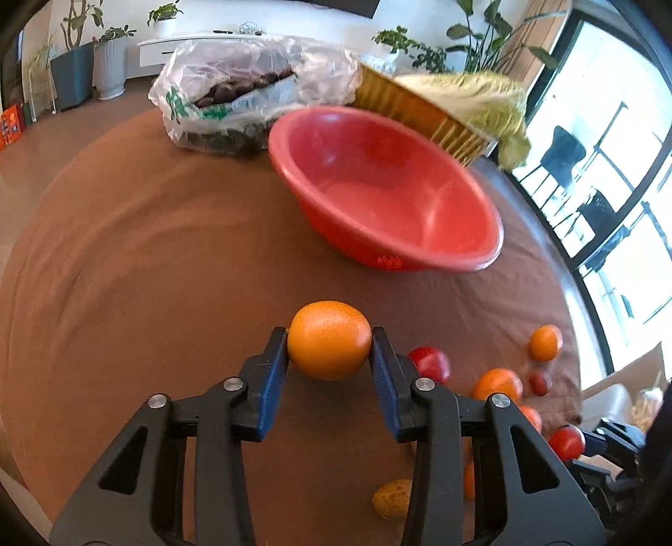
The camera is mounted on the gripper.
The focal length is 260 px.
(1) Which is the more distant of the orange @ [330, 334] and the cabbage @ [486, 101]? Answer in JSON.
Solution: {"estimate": "cabbage"}
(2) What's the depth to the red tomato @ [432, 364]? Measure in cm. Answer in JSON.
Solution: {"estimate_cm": 12.8}
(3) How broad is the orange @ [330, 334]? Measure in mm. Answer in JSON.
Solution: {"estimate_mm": 37}
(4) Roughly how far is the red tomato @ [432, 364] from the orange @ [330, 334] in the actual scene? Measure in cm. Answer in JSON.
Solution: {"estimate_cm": 6.7}
